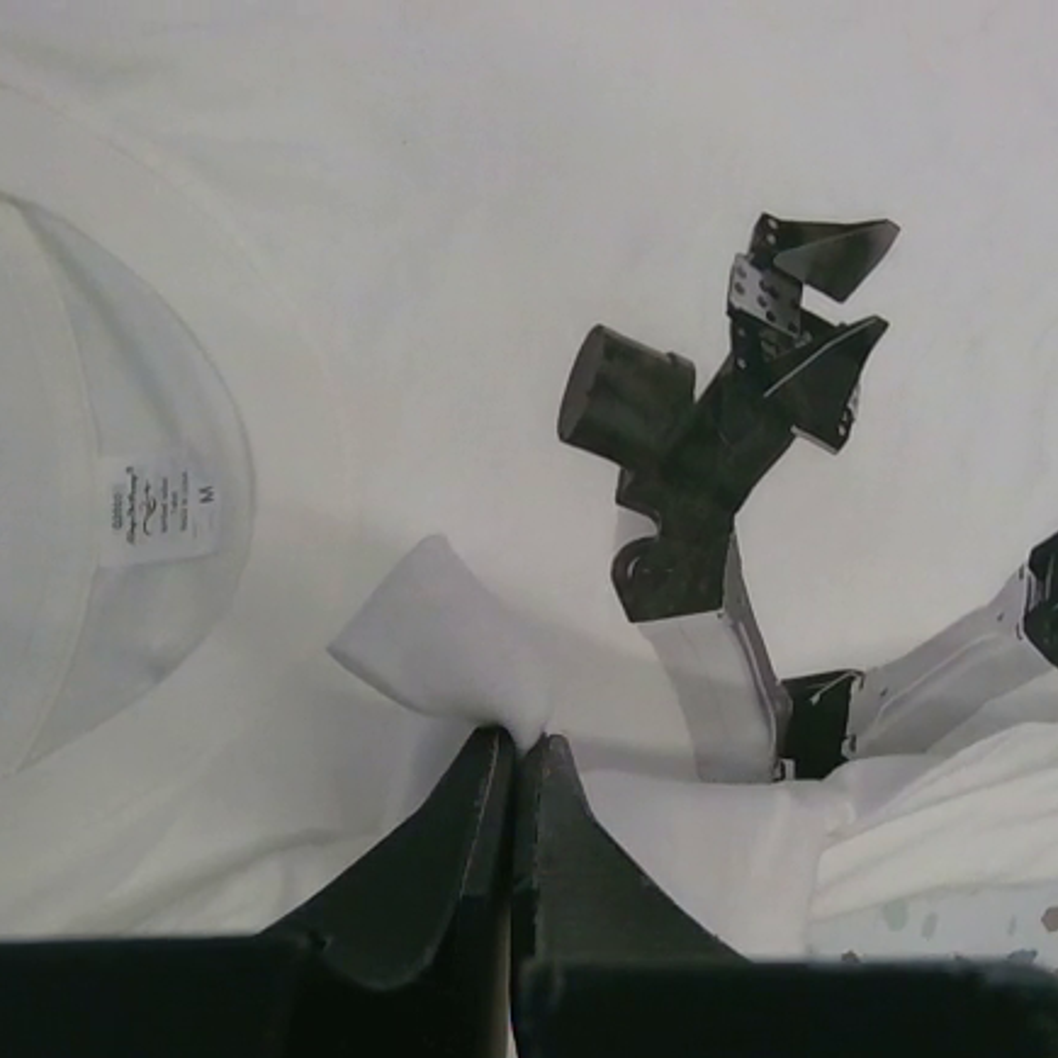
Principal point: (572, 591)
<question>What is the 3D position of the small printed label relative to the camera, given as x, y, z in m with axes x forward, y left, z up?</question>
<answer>(0.239, 0.104, 0.022)</answer>
